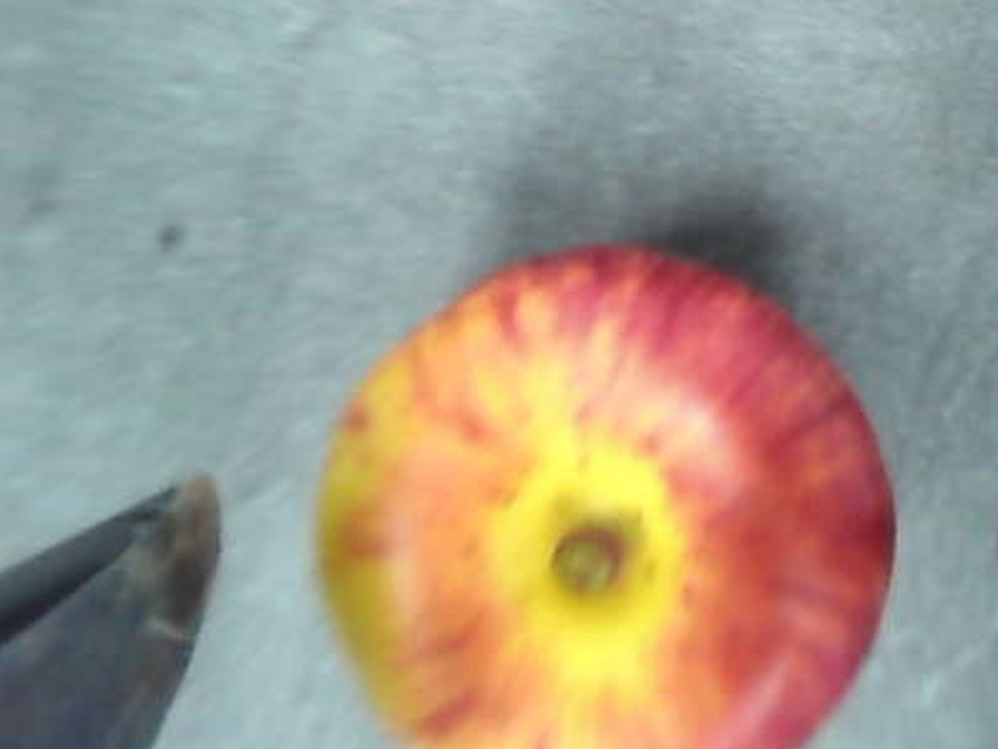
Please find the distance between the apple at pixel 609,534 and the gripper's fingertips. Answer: 0.3 in
